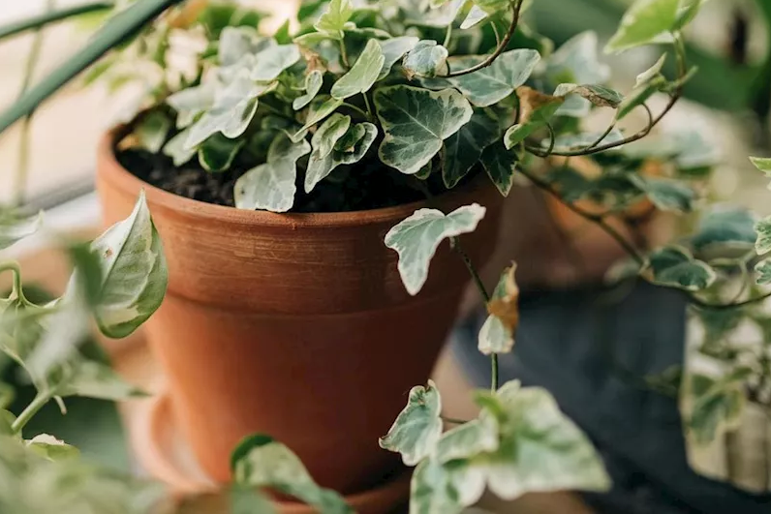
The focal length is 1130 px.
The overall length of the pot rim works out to 0.124 m.
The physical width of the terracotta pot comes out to 0.126 m.
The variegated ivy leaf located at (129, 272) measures 0.027 m across.
